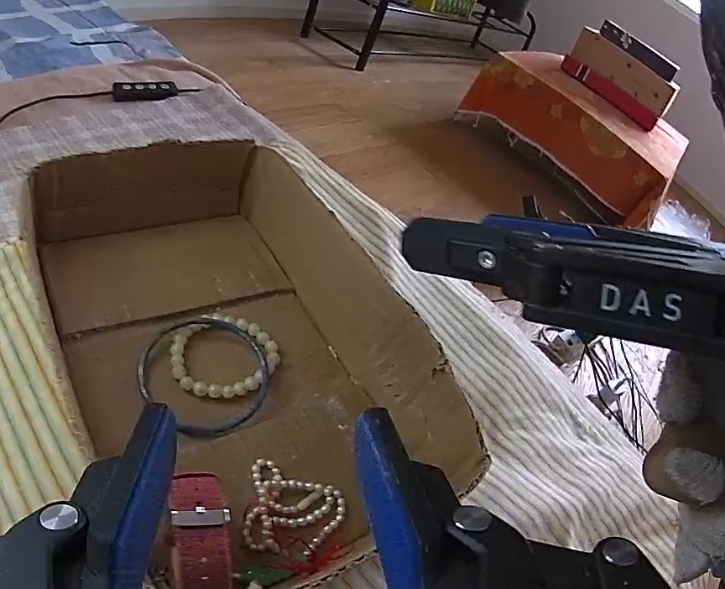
* **the open brown cardboard box near (416, 338) to the red woven watch strap near (200, 548) straight line:** 16.0 cm
* **distance to pixel (52, 153) minus distance to the open brown cardboard box near (416, 338):** 8.2 cm
* **the red woven watch strap near (200, 548) depth from viewpoint:** 15.5 cm
* **pixel (462, 38) z-depth:** 274.3 cm
* **Distance (pixel (347, 169), pixel (325, 44)):** 95.7 cm
